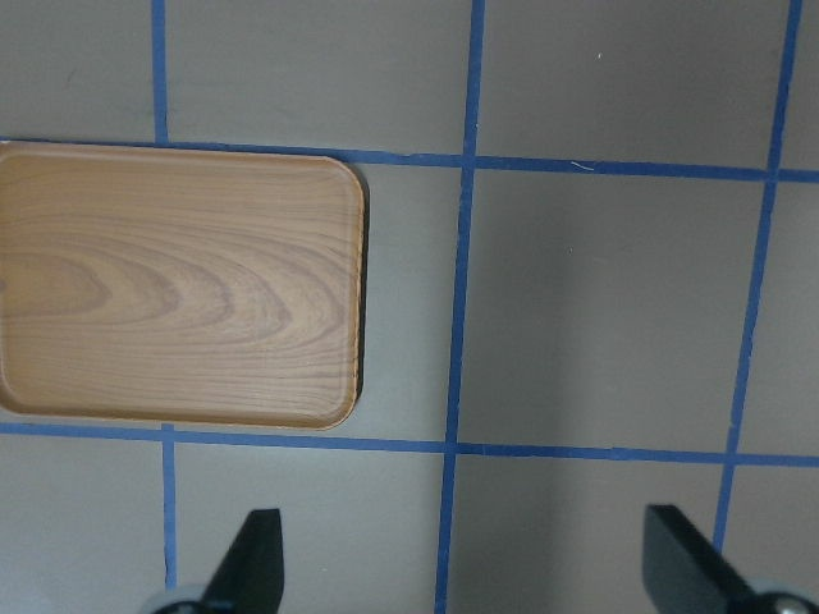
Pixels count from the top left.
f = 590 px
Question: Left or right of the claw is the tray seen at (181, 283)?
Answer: Left.

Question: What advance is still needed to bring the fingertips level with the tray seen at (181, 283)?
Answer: 33.4 centimeters.

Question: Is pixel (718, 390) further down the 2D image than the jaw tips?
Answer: No.

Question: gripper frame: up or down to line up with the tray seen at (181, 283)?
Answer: Up.

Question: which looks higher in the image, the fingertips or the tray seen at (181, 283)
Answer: The tray seen at (181, 283).

